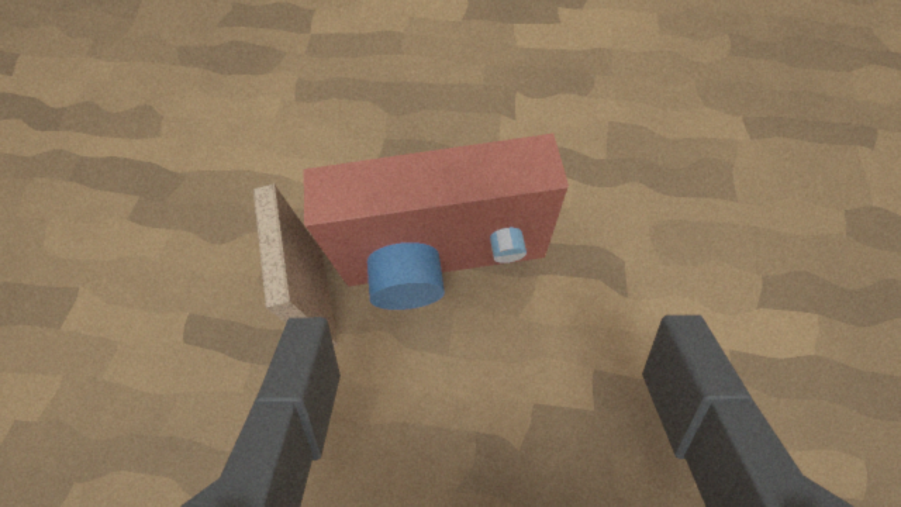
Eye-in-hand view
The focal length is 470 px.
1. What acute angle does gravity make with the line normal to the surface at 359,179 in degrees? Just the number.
0
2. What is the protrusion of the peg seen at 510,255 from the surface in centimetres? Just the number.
0.9
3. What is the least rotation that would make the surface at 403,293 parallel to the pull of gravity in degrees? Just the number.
0
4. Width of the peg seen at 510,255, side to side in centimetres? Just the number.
1.3
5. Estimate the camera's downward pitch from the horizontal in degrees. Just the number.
65
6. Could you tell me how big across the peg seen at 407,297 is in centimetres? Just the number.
3.0
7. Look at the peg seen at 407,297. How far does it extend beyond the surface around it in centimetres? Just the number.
1.7
